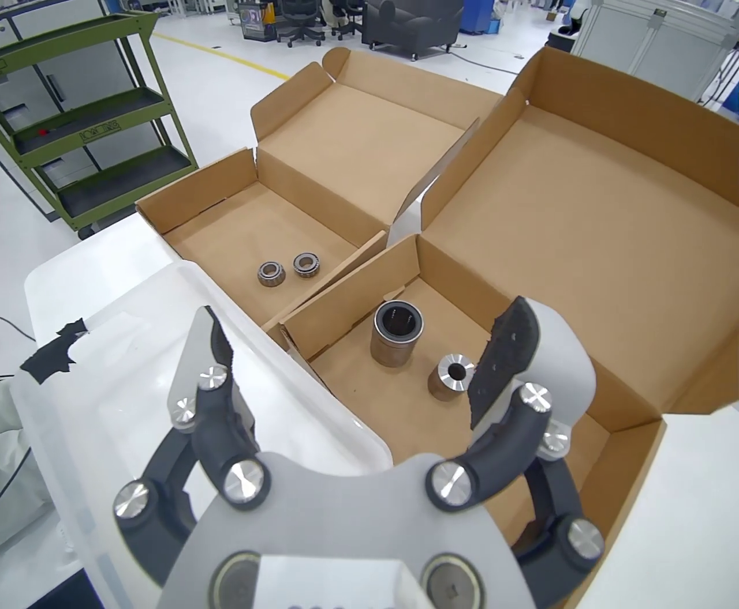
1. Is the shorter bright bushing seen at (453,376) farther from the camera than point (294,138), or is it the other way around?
point (294,138)
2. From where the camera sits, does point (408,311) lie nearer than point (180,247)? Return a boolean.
True
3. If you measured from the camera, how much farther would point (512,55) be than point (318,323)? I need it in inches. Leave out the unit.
100.5
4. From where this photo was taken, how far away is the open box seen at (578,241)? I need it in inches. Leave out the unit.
10.7
